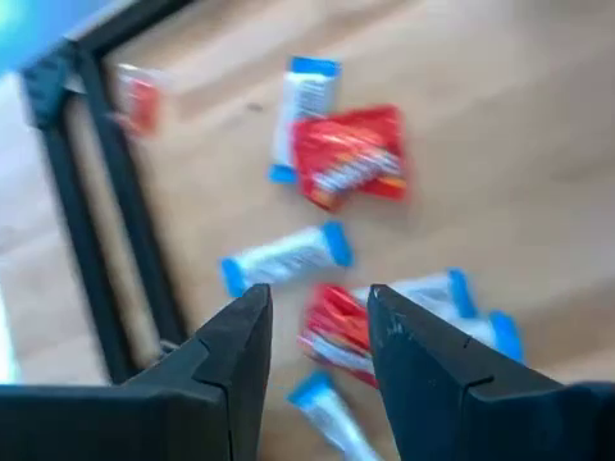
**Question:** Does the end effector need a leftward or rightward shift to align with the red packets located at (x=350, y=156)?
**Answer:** The answer is right.

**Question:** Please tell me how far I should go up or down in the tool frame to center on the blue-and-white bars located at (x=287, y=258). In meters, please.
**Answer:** You'd move 0.065 meters down.

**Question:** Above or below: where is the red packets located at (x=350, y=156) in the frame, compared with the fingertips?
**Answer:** In the frame, the red packets located at (x=350, y=156) is above the fingertips.

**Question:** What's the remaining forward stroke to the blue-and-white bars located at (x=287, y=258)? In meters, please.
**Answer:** The blue-and-white bars located at (x=287, y=258): 0.184 meters.

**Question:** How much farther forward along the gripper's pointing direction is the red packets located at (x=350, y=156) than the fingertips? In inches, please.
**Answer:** About 7.9 inches along the axis.

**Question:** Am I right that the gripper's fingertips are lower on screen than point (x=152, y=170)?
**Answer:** Yep.

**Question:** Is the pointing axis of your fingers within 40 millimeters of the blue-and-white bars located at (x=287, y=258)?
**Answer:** Nope

